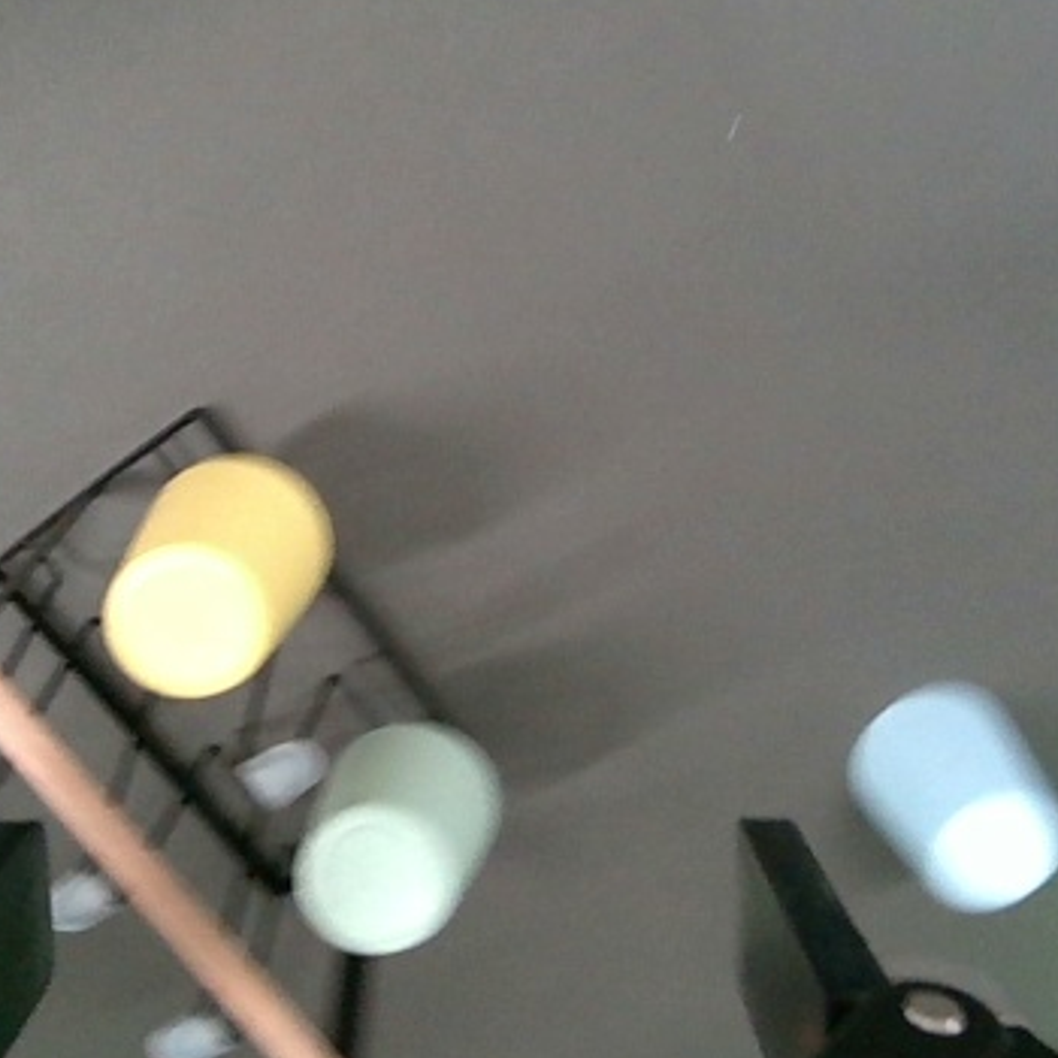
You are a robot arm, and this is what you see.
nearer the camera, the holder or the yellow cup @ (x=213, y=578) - The yellow cup
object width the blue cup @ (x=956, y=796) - 3 inches
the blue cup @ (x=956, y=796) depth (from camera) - 20 inches
